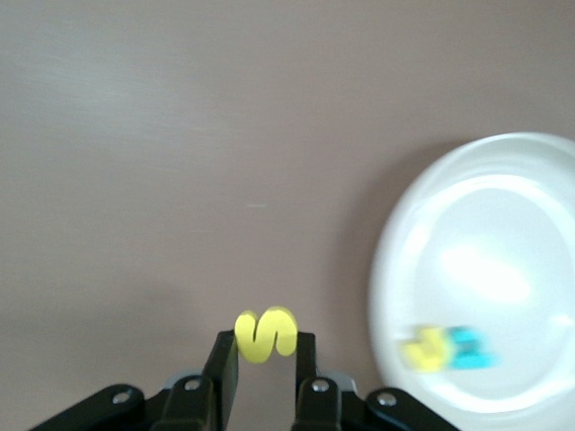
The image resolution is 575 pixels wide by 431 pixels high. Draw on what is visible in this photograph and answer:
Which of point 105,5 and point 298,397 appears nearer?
point 298,397

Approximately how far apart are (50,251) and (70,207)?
2.5cm

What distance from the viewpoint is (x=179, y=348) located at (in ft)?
0.710

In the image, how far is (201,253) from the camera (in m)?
0.221

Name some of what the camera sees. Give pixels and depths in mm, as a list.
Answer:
- beige plate (566, 173): 252 mm

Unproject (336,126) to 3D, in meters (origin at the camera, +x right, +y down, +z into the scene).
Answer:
(0.030, -0.054, 0.240)

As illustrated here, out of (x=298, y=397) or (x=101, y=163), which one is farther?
(x=101, y=163)

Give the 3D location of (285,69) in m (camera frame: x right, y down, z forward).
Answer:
(-0.001, -0.088, 0.236)

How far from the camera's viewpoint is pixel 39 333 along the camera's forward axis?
20.4 cm

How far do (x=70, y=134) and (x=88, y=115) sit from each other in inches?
0.54

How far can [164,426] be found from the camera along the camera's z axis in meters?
0.094

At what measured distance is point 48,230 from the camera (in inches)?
8.15

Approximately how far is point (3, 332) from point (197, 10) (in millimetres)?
204

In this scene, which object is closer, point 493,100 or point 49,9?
point 49,9

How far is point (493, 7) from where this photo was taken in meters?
0.267

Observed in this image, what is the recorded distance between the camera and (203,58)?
0.745ft

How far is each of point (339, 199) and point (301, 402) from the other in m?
0.144

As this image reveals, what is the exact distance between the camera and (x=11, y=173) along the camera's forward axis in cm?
20.5
